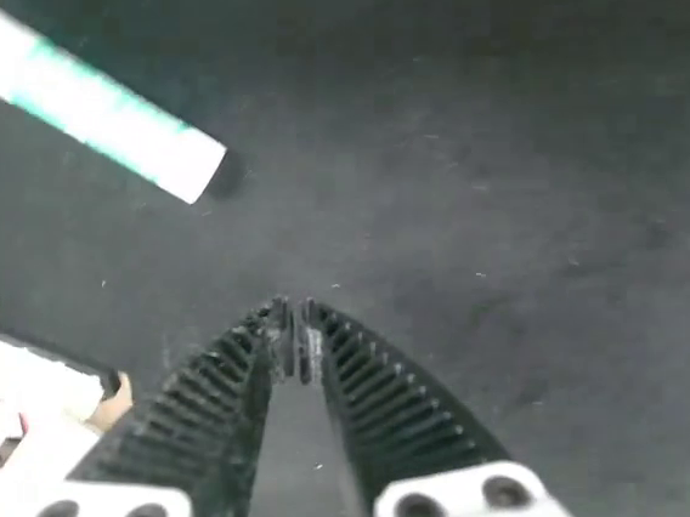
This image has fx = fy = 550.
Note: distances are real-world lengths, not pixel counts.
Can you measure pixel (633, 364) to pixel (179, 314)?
I'd say 0.178 m.

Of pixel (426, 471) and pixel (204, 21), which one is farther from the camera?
That's pixel (204, 21).

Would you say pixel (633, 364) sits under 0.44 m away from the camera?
Yes.

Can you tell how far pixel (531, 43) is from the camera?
0.161 m from the camera.

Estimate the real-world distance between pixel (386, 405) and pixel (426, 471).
About 0.016 m.

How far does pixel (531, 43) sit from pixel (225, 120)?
I get 0.096 m.

